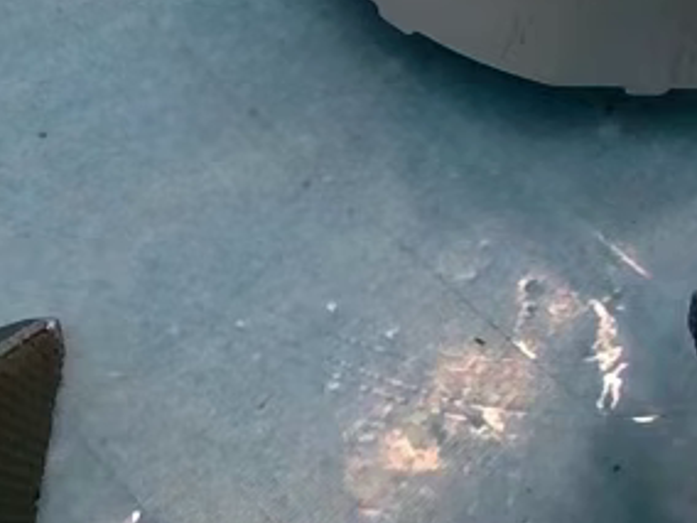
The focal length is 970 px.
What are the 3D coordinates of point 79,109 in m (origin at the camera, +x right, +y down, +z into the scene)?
(-0.035, -0.019, 0.122)

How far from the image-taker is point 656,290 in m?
0.127

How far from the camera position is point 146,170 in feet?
0.391

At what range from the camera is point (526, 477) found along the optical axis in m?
0.111

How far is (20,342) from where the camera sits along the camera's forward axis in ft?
0.300

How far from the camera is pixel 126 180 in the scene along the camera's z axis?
0.118 metres

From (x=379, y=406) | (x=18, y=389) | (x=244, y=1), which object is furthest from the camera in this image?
(x=244, y=1)

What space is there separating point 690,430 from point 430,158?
4.6 cm

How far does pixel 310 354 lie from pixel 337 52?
0.046 metres

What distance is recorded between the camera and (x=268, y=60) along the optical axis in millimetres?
132

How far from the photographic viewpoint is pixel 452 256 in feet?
0.403

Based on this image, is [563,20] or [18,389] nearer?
[18,389]

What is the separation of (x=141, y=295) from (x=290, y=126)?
0.104ft

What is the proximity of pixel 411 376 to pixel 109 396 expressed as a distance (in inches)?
1.35

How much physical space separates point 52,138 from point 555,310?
0.066m

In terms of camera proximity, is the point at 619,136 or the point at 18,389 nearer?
the point at 18,389

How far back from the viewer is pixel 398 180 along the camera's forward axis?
0.415 ft

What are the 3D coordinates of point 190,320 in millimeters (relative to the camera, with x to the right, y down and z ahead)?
(-18, 7, 111)

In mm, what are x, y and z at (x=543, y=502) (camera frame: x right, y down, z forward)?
(21, 27, 110)

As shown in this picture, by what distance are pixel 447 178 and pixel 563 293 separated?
0.068 feet

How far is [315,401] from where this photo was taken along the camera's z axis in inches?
4.33

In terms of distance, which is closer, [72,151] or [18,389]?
[18,389]

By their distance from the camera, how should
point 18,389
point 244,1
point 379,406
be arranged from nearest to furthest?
1. point 18,389
2. point 379,406
3. point 244,1
